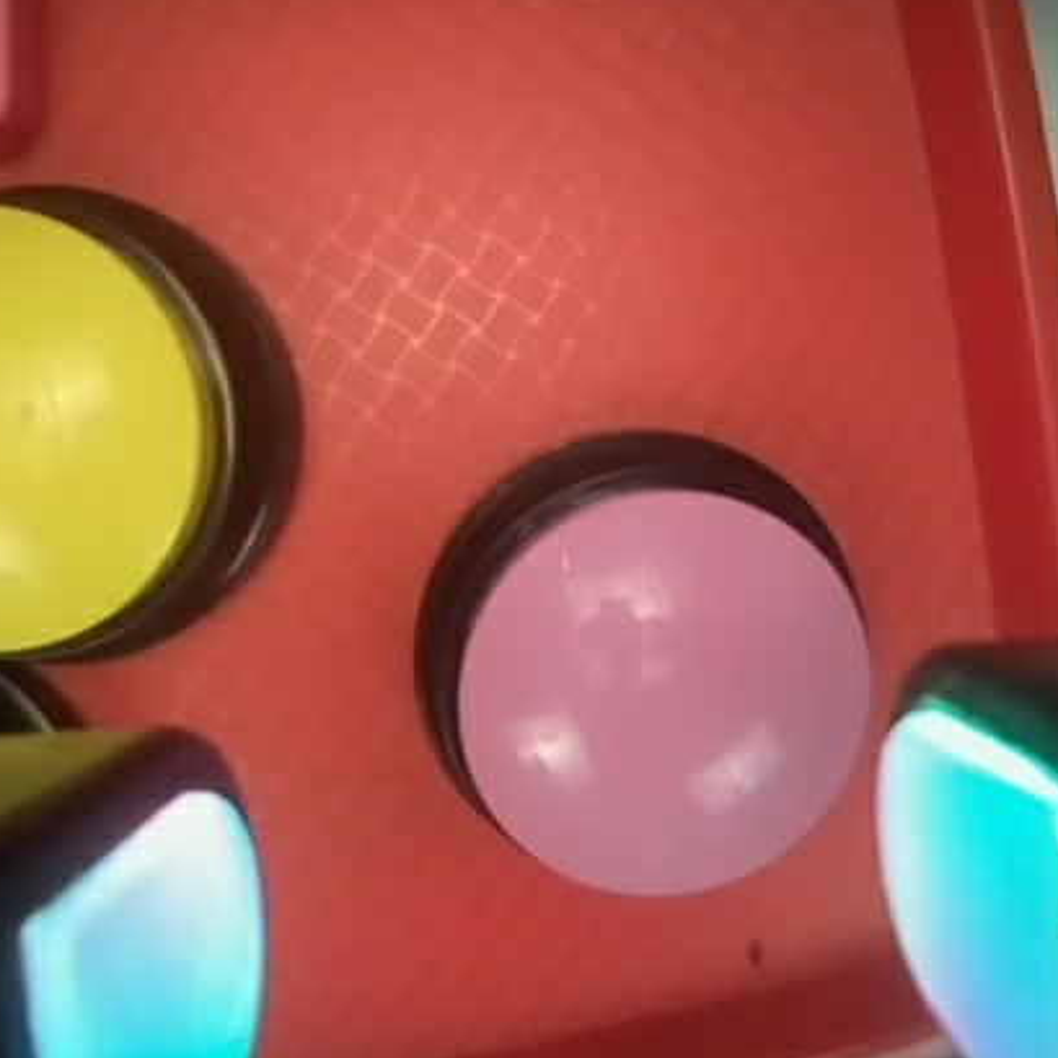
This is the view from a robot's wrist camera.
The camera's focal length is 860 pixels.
> Hey, how wide's the pink button located at (663, 671)? Report lengths in millimetres.
70 mm.
> At what distance from the camera does the red tray appear? Report lengths in millimetres.
169 mm.
> Estimate the distance that separates the red tray located at (588, 138) and the yellow button located at (3, 422). Report lengths in millimetres.
116 mm.
